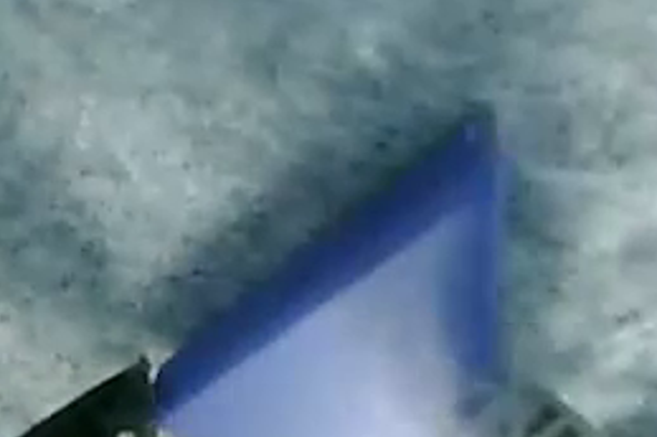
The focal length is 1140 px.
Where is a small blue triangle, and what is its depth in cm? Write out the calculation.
Location: (341, 379)
Endpoints: (207, 325), (503, 368)
Size in pixels = √((503 - 207)² + (368 - 325)²) = 299 px
Real size ≈ 2.9 cm
Depth = focal length × real size / size in pixels = 1140 × 2.9 / 299 = 11.1 cm
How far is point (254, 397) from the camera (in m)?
0.112
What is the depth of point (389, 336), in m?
0.103
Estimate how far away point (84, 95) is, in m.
0.101
